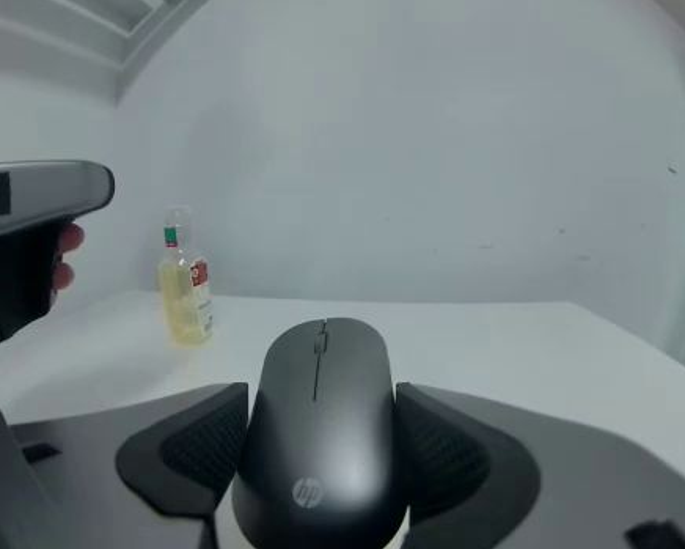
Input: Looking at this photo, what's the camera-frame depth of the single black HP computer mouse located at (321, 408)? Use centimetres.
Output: 7.9 centimetres
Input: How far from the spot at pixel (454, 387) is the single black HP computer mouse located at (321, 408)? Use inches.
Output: 10.2 inches
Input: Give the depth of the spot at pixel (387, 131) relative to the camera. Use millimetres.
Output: 571 millimetres
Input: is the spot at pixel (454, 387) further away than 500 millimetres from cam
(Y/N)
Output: N
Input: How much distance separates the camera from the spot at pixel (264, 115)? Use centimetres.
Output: 58.0 centimetres
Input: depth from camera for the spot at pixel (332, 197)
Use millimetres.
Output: 623 millimetres
